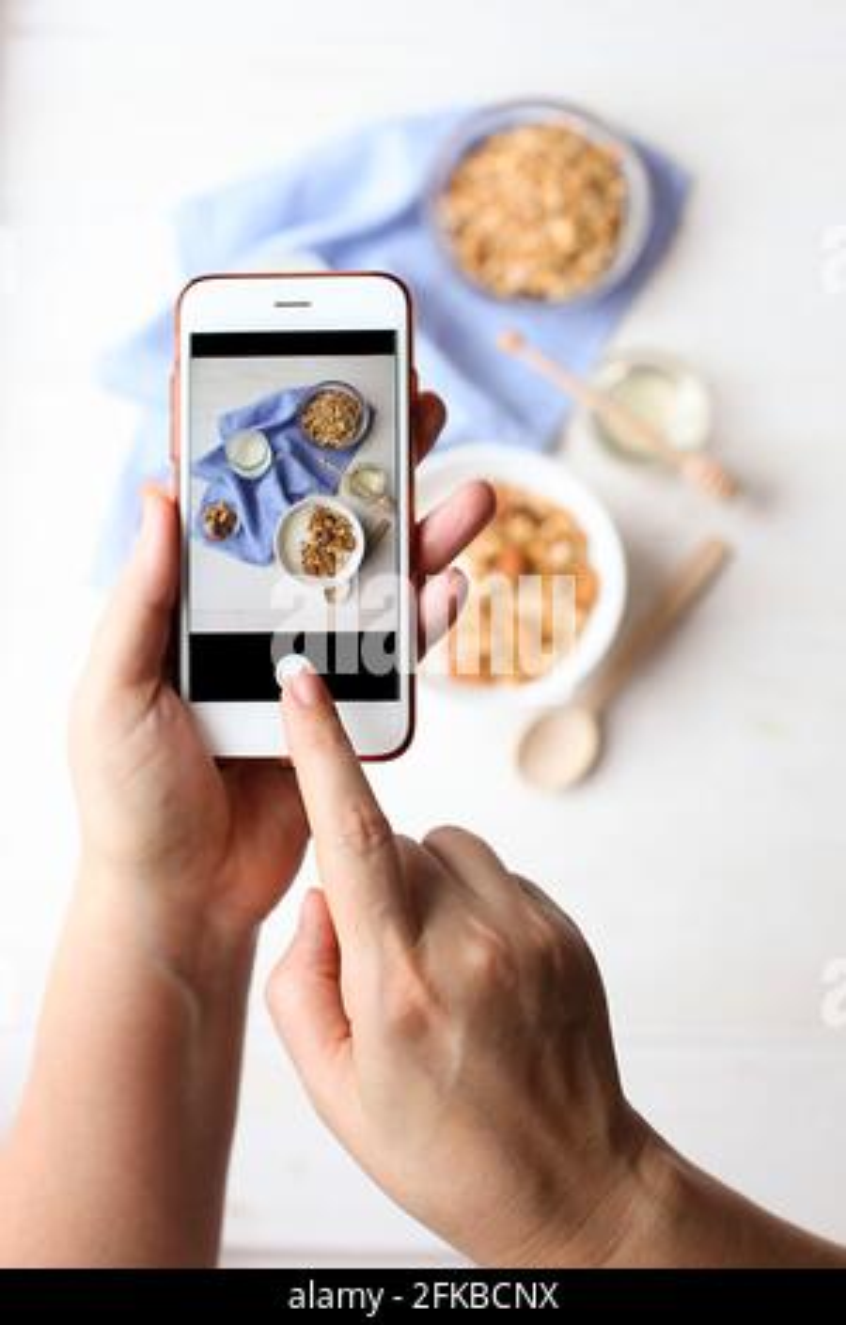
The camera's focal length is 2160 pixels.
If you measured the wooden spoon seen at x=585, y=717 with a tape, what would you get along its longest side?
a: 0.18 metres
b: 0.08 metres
a
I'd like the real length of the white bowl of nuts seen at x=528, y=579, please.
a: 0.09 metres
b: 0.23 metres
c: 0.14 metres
c
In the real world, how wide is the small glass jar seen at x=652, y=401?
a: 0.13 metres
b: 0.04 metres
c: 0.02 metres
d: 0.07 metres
d
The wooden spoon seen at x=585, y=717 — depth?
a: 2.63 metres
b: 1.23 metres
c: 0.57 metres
b
